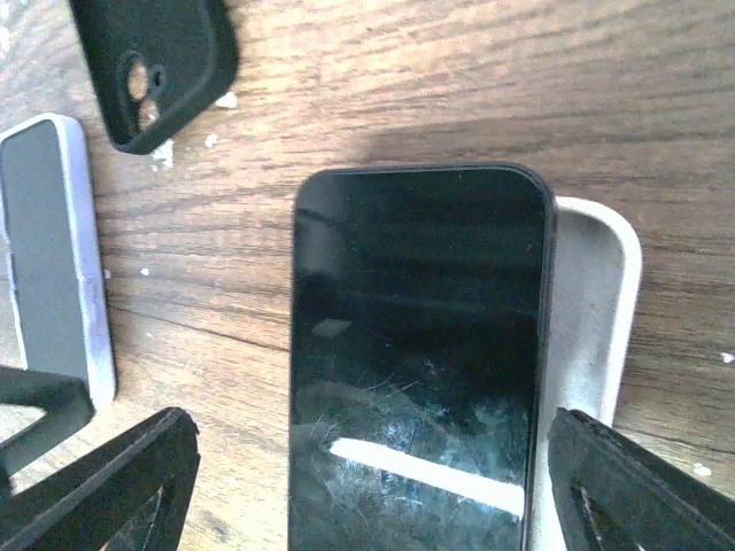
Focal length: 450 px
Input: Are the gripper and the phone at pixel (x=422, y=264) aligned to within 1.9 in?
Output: Yes.
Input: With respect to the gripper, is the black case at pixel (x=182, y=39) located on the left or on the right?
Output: I'd say left.
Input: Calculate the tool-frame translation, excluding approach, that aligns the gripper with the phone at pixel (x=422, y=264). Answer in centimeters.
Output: Aligning the claw with the phone at pixel (x=422, y=264) in the gripper frame takes 1.2 cm to the right and 2.7 cm up.
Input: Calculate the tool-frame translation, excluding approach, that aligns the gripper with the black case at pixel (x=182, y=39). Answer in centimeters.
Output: Shift 7.5 cm to the left and 8.2 cm up.
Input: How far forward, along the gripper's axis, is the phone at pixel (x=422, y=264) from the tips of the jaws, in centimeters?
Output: Roughly 3.0 cm ahead of the tips.
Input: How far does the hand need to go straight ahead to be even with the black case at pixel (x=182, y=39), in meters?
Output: Something like 0.123 m.
